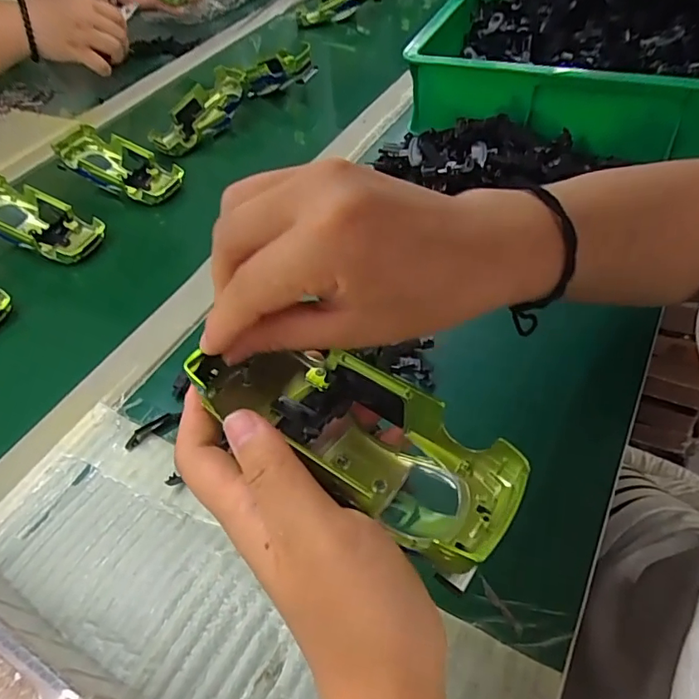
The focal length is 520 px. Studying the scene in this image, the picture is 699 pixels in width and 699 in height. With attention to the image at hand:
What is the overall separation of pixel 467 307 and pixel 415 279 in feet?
0.10

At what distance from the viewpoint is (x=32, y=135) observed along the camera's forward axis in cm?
63.9

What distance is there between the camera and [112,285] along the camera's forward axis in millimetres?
490

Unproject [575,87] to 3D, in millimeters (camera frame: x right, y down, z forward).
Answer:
(184, -213, 441)

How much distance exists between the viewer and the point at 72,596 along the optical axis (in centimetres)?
25.8

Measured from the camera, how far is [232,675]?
232mm

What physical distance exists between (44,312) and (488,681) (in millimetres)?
446

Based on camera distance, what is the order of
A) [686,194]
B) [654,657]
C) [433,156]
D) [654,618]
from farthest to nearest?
[433,156] → [654,618] → [654,657] → [686,194]

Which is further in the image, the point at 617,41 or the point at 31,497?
the point at 617,41

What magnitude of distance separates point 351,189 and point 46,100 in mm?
718

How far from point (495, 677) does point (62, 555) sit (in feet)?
0.76

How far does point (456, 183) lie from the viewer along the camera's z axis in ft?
1.44

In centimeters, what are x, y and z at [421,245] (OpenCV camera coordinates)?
(2.4, -3.5, 17.9)

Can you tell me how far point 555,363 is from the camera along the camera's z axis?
0.36m

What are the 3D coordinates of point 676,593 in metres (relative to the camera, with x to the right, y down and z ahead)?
(0.213, 0.160, 0.336)

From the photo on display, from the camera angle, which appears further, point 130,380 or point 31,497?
point 130,380

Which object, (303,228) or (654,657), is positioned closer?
(303,228)

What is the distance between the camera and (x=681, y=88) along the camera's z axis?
0.41 meters

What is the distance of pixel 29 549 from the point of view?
278 mm

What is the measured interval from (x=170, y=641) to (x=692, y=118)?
1.694 feet

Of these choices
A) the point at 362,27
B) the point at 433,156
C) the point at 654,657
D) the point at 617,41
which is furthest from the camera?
the point at 362,27

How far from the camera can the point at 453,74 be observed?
1.583 feet

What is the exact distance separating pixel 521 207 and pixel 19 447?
1.064 ft
